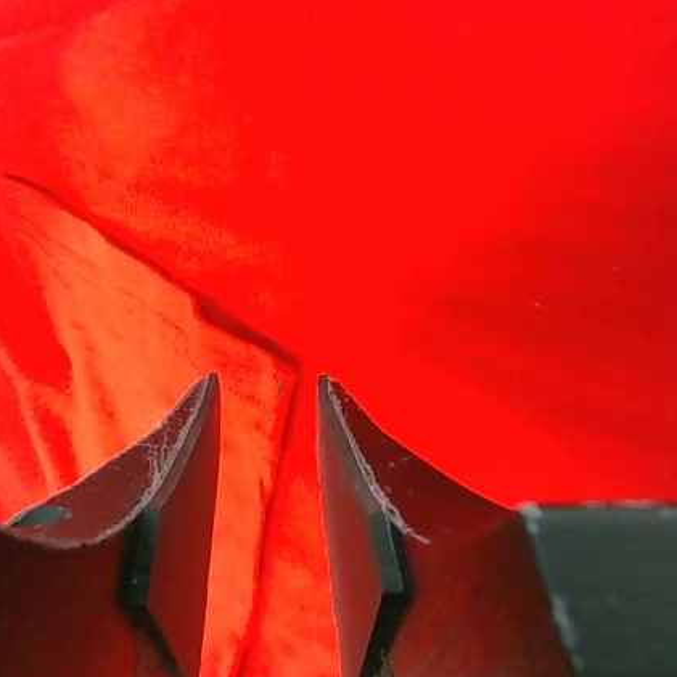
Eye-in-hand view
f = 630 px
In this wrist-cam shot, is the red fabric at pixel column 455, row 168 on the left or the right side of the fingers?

From what I can see, right.

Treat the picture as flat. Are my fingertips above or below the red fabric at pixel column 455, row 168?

In the picture, the fingertips are below the red fabric at pixel column 455, row 168.

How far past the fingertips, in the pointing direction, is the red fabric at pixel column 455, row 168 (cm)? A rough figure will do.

About 4 cm, forward only.

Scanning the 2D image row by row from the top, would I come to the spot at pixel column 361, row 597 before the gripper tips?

No.

